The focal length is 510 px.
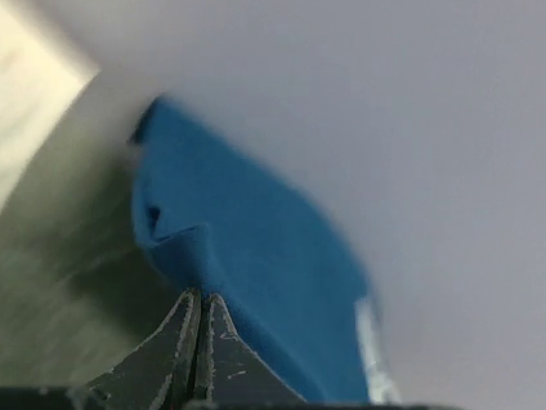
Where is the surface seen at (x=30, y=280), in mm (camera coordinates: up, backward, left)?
(-66, -423, 215)

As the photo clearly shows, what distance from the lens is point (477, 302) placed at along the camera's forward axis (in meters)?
0.634

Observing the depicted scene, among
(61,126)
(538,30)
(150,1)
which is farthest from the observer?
(61,126)

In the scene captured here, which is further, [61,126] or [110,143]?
[110,143]

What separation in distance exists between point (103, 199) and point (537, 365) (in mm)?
627

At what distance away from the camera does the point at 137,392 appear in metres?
0.073

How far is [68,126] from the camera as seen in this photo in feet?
1.635

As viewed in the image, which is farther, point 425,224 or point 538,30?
point 425,224

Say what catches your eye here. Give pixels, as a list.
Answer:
- blue cloth [251, 241]

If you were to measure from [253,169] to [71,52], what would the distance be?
0.201m

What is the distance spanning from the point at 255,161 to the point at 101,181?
0.163 m

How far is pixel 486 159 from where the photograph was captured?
0.467 meters

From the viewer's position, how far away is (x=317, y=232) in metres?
0.537

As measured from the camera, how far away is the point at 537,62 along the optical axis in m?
0.394

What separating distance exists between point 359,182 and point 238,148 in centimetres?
12.5

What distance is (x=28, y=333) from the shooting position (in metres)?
0.411

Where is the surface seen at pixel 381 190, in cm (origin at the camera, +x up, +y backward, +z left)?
(1.4, -51.9, -10.8)

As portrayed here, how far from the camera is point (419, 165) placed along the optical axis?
487 millimetres
